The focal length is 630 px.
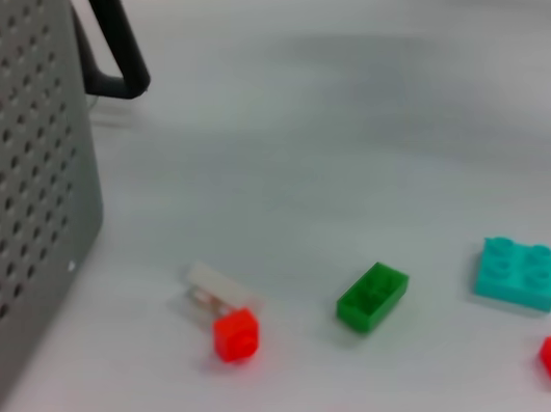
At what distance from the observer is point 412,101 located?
0.426m

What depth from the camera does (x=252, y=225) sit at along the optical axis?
317 millimetres

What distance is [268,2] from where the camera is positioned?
0.586 m

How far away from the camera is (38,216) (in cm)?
23.0

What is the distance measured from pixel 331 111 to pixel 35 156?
22.9cm

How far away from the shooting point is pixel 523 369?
24.4 centimetres

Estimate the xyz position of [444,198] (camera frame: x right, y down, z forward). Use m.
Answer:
(0.088, -0.004, 0.335)

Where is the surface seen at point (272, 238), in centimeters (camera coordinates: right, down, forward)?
(-0.1, 1.6, 30.9)

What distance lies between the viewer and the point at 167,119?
40.8 cm

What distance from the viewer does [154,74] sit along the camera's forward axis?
46.2cm

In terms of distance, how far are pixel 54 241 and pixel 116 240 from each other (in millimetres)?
62

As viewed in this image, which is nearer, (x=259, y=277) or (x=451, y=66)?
(x=259, y=277)

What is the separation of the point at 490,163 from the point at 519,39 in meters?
0.192

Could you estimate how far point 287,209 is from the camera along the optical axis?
329mm

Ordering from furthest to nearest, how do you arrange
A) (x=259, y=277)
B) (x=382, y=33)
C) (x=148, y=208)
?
(x=382, y=33), (x=148, y=208), (x=259, y=277)

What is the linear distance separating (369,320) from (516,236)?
0.104m

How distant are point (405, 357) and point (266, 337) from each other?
56mm

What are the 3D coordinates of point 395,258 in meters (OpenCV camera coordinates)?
(0.056, 0.025, 0.297)

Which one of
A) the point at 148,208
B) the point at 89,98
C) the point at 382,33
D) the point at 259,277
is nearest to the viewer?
the point at 259,277

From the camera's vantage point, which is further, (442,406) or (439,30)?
(439,30)

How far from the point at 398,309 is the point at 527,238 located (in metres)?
0.084

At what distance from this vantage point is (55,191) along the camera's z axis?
0.243 m

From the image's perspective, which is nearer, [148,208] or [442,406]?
[442,406]
